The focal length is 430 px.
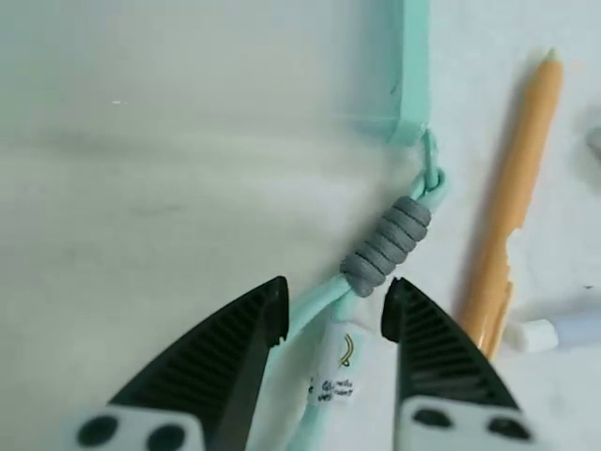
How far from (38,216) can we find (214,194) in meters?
0.066

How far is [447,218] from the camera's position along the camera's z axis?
6.50 inches

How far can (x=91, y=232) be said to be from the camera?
161mm

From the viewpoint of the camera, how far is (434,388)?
0.085 metres

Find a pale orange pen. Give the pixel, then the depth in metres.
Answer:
(516,188), 0.160 metres

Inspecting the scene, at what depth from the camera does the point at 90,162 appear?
16.1 cm

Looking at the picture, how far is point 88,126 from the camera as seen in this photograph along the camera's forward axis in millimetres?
161

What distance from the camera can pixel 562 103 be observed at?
0.166 m

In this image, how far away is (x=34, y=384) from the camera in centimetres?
16.1

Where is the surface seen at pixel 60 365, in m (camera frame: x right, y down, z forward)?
(-0.088, 0.055, 0.161)

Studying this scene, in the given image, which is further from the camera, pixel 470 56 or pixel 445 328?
pixel 470 56

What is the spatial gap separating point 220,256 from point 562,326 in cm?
12.9

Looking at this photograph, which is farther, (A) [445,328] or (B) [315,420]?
(B) [315,420]

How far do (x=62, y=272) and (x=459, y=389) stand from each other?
14.2 centimetres

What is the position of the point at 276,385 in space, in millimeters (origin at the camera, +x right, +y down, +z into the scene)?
(-7, 64, 163)

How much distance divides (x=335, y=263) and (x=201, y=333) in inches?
2.81

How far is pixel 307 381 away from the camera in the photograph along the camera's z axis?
0.536 feet

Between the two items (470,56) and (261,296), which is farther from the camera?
(470,56)

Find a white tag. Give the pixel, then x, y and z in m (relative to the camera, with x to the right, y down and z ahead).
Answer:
[334,370], at (0.014, 0.054, 0.153)
